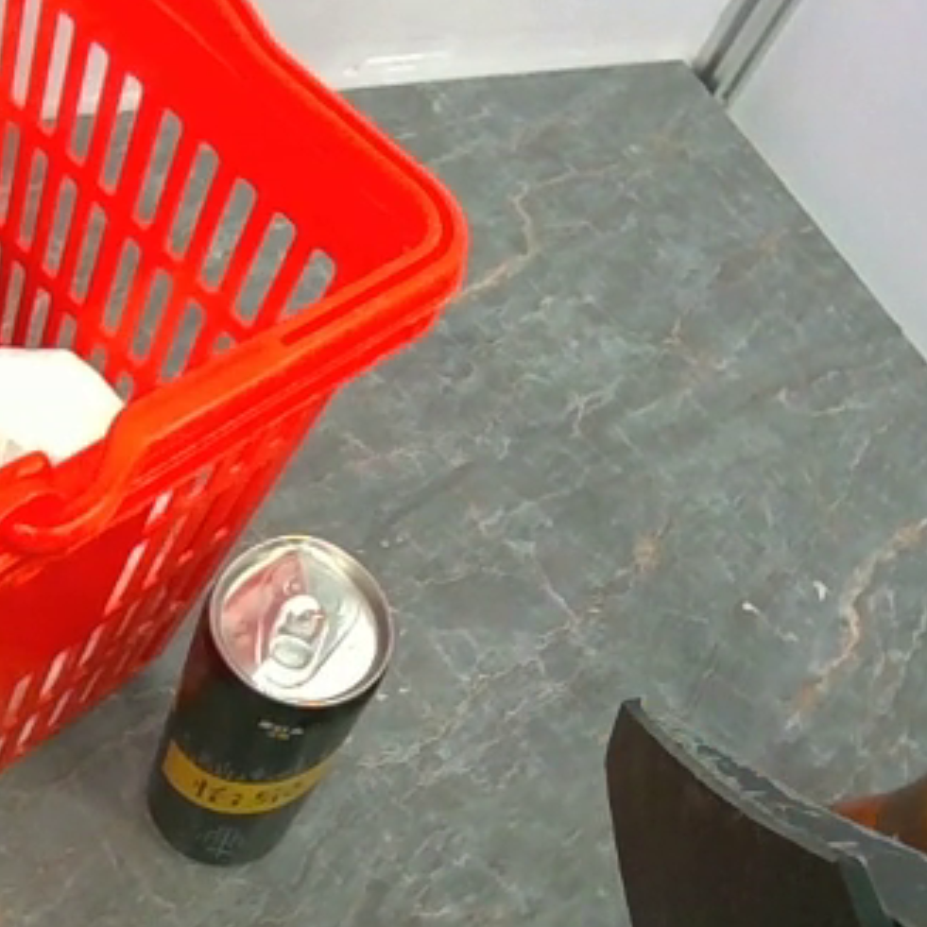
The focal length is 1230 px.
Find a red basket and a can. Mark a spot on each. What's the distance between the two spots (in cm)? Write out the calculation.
Red basket: pixel (222, 239), depth ≈ 36.8 cm
Can: pixel (290, 650), depth ≈ 34.5 cm
Gap in the image plane ≈ 12.4 cm
Depth gap = 36.8 - 34.5 = 2.3 cm
Total distance = sqrt(gap in the image plane^2 + depth gap^2) = sqrt(12.4^2 + 2.3^2) = 12.6 cm
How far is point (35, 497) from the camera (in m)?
0.23
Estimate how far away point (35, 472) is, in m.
0.24
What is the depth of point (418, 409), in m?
0.60
